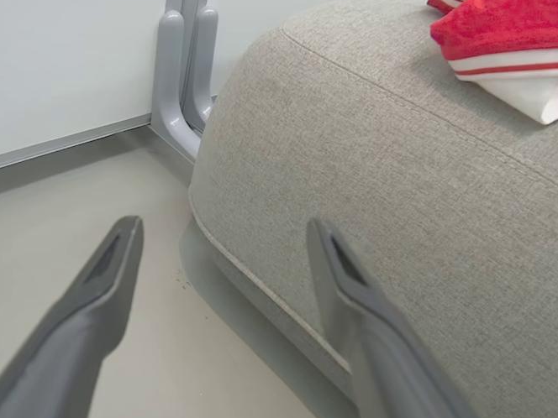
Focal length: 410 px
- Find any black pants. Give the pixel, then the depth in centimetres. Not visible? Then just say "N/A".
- N/A
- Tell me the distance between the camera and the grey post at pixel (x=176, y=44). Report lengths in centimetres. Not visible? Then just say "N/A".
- 55.5 cm
